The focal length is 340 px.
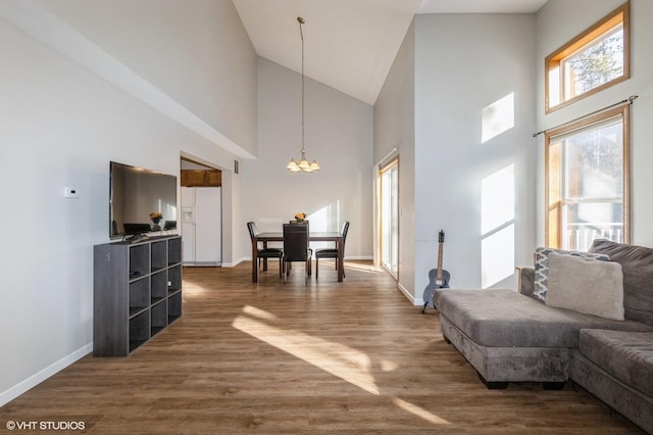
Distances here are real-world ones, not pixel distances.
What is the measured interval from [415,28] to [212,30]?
2860 mm

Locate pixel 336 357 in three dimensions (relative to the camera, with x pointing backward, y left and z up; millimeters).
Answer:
(-2783, -79, -1138)

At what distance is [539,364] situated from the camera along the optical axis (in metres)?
2.25

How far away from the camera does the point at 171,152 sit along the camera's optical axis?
4.41 metres

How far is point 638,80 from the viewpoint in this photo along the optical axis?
2.82m

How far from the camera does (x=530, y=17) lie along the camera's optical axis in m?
4.21

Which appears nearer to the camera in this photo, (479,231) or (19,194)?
(19,194)

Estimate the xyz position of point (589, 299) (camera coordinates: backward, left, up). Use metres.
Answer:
(-2.43, -1.86, -0.58)

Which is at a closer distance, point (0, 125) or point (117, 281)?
point (0, 125)

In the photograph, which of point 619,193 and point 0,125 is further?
point 619,193

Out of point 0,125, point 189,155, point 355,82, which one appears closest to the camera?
point 0,125

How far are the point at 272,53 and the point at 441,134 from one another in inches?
191

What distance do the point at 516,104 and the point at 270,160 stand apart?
5260 mm

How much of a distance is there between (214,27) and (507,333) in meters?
5.30

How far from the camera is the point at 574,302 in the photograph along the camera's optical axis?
2.48 metres

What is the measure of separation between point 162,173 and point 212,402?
2645 millimetres

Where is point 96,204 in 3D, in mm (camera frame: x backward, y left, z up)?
(-2992, 2006, 111)

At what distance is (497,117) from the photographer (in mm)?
4207

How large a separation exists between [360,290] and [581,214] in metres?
2.86

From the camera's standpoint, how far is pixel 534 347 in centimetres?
225

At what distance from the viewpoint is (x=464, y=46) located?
4.18m

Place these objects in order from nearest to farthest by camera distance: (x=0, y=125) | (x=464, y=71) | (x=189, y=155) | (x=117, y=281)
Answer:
(x=0, y=125), (x=117, y=281), (x=464, y=71), (x=189, y=155)

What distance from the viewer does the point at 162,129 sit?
416 centimetres
